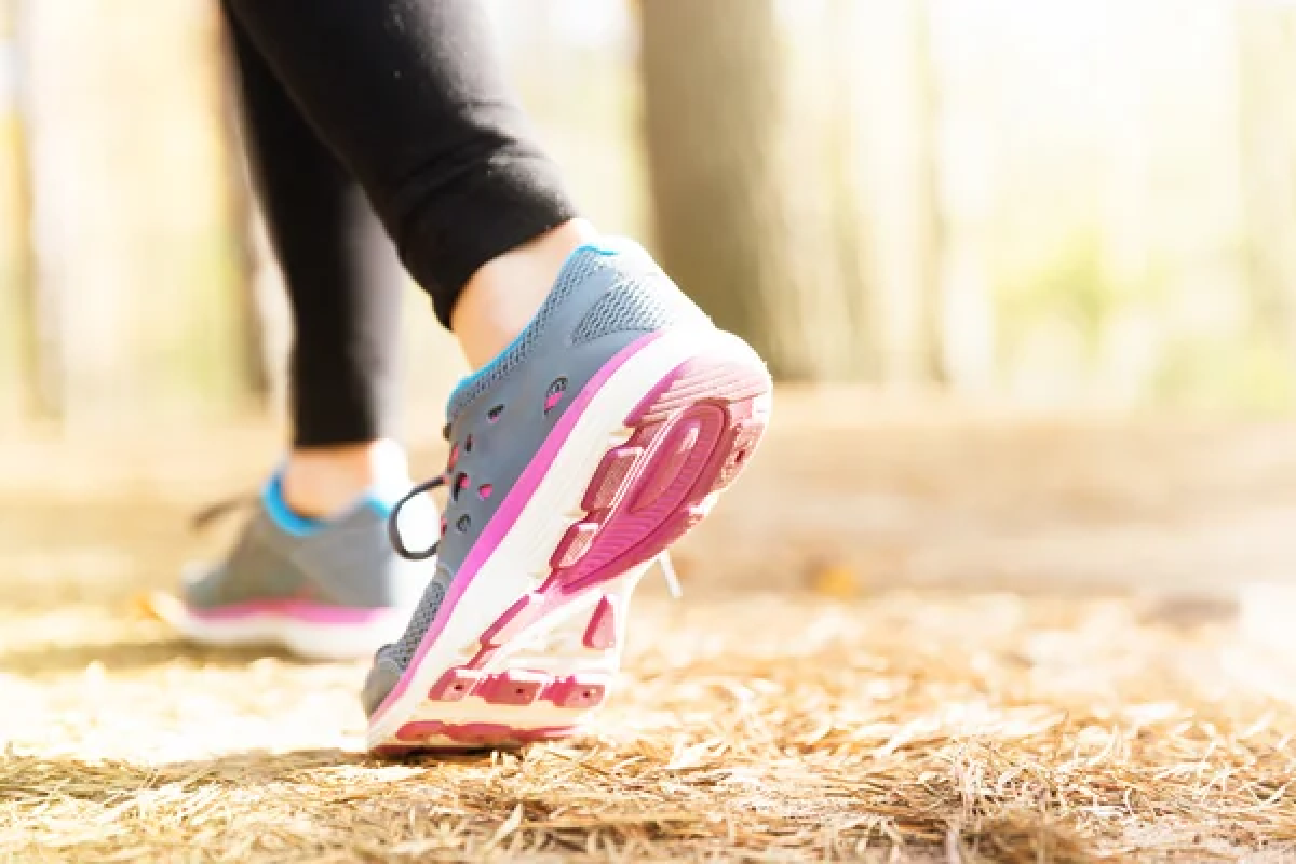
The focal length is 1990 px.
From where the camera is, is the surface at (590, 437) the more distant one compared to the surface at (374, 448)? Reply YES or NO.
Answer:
NO
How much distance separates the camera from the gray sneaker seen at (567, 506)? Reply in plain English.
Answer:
It's 87.0 cm away.
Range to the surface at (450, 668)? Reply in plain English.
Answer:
88.4 cm from the camera.
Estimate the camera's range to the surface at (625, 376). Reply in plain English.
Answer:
Approximately 85.6 cm.
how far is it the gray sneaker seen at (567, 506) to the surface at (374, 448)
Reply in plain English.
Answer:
Approximately 33.2 cm.
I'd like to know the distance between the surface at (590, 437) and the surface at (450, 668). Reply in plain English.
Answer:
It comes to 12.3 cm.
